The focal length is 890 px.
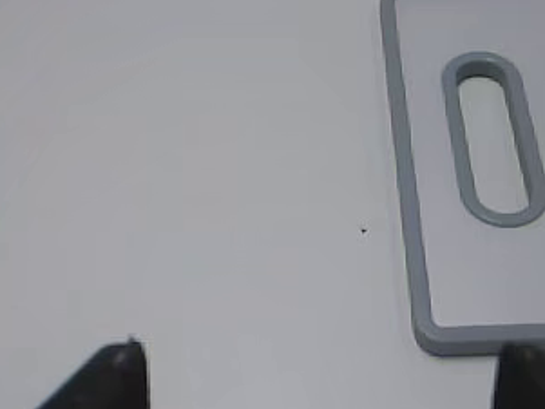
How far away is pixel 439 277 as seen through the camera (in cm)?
38.6

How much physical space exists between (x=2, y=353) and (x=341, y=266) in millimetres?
151

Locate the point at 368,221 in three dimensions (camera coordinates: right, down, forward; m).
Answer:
(0.045, 0.008, 0.413)

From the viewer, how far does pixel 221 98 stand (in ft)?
1.541

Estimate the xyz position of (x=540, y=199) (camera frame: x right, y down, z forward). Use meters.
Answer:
(0.122, -0.002, 0.403)

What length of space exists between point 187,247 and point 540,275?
0.159 meters

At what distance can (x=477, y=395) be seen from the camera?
1.175 feet

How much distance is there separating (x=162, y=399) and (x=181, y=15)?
0.776 feet

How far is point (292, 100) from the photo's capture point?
18.28 inches

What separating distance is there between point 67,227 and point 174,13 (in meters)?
0.154

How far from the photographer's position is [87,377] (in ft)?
0.351

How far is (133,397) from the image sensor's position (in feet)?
0.361

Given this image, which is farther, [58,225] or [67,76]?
[67,76]

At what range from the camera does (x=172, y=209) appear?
428mm

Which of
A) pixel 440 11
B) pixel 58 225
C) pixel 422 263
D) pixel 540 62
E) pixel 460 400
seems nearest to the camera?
pixel 460 400

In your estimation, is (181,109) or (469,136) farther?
(181,109)

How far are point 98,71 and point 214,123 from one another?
0.260 ft

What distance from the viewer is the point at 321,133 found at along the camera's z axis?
0.449m

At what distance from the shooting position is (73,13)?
0.520 m

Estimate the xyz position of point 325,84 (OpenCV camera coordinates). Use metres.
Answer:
(0.028, -0.064, 0.469)

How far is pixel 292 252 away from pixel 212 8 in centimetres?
17.8

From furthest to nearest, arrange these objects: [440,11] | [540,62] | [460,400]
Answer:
[440,11] → [540,62] → [460,400]

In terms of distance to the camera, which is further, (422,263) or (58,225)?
(58,225)
